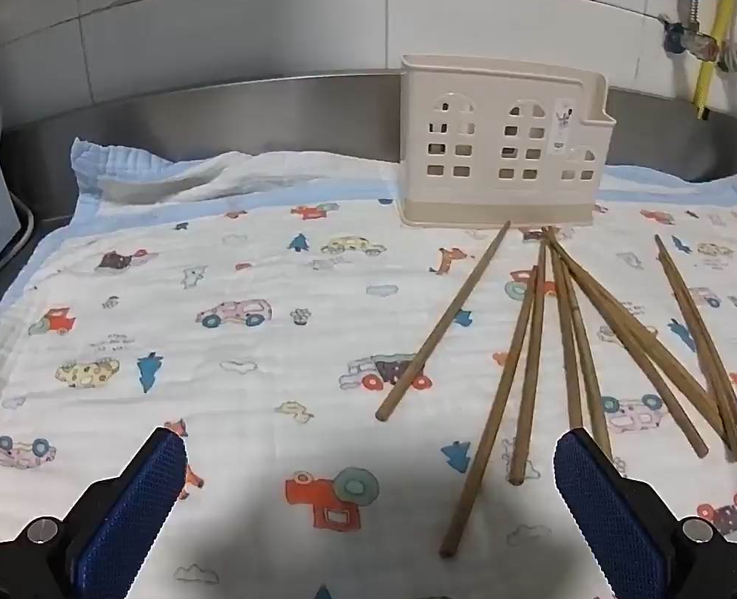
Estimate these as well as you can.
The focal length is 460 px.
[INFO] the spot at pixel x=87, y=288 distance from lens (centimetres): 32.8
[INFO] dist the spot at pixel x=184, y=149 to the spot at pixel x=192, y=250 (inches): 5.7
